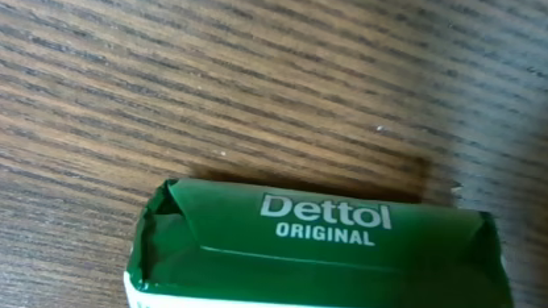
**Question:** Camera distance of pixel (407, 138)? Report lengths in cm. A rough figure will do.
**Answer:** approx. 8 centimeters

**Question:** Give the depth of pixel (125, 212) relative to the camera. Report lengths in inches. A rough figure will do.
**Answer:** approx. 3 inches

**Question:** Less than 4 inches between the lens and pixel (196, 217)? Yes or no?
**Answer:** yes

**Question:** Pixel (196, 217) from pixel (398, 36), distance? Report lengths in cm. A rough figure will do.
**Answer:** approx. 4 centimeters

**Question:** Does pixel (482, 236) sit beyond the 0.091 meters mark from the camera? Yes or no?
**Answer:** no

